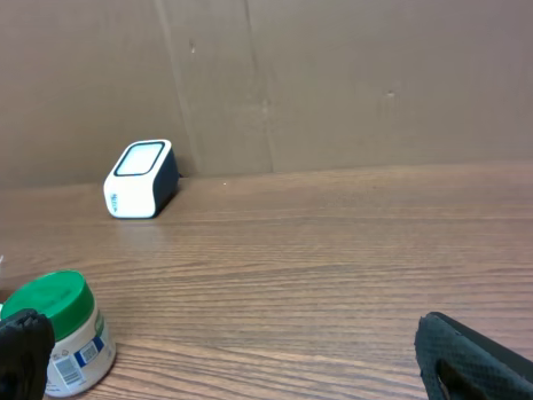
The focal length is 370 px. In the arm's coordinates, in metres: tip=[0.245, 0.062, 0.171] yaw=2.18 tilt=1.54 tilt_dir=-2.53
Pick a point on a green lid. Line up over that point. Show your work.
Green lid: pixel (56, 293)
Where the gripper would land: below the image
Offset right in the image ≈ -0.171 m
Offset up in the image ≈ 0.159 m
Image right, in the arm's axes = (cos(yaw), sin(yaw)) = (cos(2.18), sin(2.18)) = (-0.572, 0.820)
Image up, in the arm's axes = (-sin(yaw), cos(yaw)) = (-0.820, -0.572)
Move = offset right × image right + offset up × image up = -0.171 × (-0.572, 0.820) + 0.159 × (-0.820, -0.572) = (-0.033, -0.231) m
Target = tip + move = (0.245, 0.062) + (-0.033, -0.231) = (0.212, -0.169) m
Distance to move = √((-0.033)² + (-0.231)²) = 0.233 m
Lined up to begin with (within 0.02 m)? 0.233 ≥ 0.02, so no
